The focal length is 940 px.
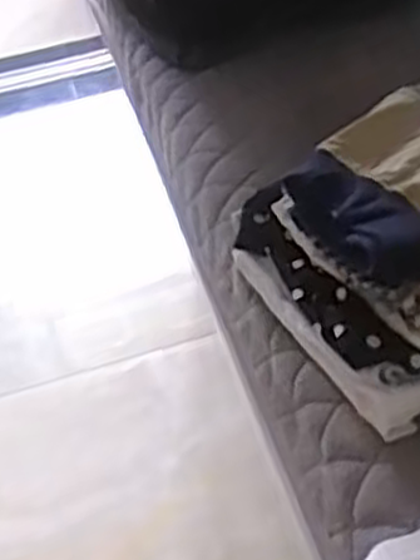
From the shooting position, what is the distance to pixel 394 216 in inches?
23.80

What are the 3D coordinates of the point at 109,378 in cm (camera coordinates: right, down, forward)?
(-14.3, 13.9, 137.4)

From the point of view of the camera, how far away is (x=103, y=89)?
6.793 feet

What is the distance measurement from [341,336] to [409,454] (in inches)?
3.23

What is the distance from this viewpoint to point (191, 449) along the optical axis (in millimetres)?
1252

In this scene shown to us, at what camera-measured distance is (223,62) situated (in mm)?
987

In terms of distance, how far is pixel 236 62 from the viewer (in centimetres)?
98.8

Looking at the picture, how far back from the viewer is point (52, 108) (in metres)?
2.046

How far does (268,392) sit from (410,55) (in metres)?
0.441

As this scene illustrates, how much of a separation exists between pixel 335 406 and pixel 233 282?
0.524 feet

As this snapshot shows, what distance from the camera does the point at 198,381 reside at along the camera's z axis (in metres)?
1.332

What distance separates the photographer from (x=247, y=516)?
117.6 centimetres

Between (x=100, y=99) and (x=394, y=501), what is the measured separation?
162.5cm

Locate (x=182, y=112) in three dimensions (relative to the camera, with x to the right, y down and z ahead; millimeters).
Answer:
(-27, -164, 906)

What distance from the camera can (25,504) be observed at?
1.232m

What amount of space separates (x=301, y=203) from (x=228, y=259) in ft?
0.373

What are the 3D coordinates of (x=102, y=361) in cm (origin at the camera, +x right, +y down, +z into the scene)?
(-15.7, 11.7, 140.0)

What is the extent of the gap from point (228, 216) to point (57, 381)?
0.674m
